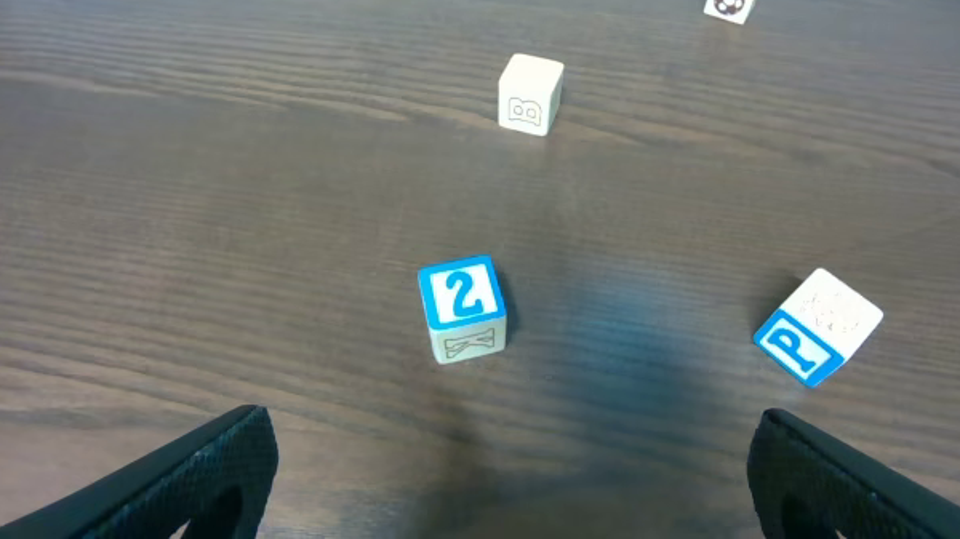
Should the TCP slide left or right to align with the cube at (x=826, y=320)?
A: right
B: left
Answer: A
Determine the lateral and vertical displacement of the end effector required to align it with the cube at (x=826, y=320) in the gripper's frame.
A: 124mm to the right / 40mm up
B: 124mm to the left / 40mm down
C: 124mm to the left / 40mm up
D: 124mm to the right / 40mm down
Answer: D
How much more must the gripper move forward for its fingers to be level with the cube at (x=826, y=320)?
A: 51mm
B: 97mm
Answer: B
